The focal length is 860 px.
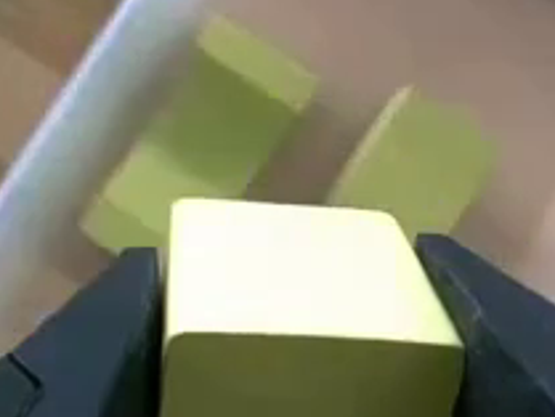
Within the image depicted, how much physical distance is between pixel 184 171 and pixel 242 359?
135mm

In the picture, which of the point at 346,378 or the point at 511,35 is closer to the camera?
the point at 346,378

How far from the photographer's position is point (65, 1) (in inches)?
9.03

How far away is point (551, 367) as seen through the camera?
0.075m

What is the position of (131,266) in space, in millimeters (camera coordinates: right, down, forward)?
(-17, 6, 97)

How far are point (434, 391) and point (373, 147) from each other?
0.142 metres

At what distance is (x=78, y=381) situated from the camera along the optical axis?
0.070 m

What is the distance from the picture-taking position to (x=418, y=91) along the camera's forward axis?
224 mm

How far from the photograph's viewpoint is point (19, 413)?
65mm

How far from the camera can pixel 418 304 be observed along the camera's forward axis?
3.59 inches

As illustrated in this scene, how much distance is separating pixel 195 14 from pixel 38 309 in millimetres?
90

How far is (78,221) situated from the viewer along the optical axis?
0.231 metres

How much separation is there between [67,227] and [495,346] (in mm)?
170

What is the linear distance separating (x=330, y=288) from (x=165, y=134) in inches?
5.07

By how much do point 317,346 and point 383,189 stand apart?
5.66 inches

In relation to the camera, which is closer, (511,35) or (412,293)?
(412,293)

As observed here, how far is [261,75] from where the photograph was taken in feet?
0.682

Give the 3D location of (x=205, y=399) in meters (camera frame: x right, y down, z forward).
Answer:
(-0.007, 0.018, 0.085)

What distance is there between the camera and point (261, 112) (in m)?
0.210

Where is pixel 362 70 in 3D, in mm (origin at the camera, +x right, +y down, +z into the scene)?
(23, -38, 237)
